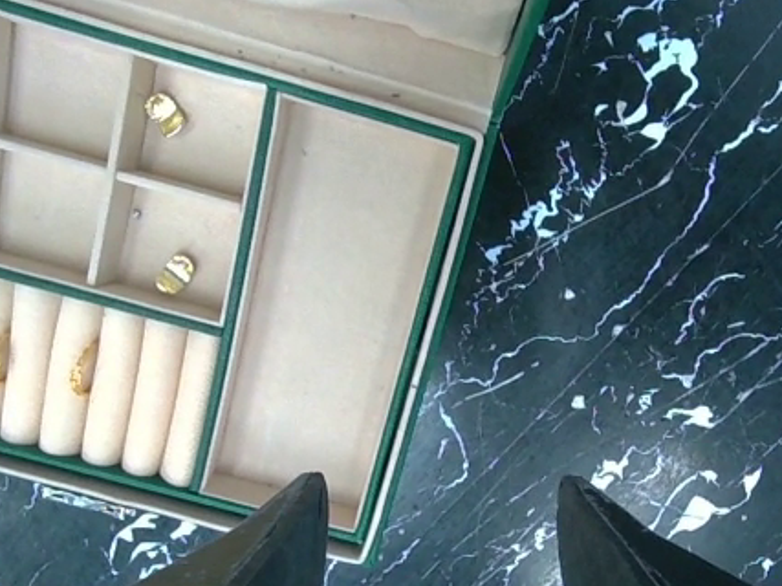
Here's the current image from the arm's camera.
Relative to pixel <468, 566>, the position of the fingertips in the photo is higher.
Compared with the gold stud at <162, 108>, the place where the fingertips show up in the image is lower.
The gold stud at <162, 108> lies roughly 18 cm from the fingertips.
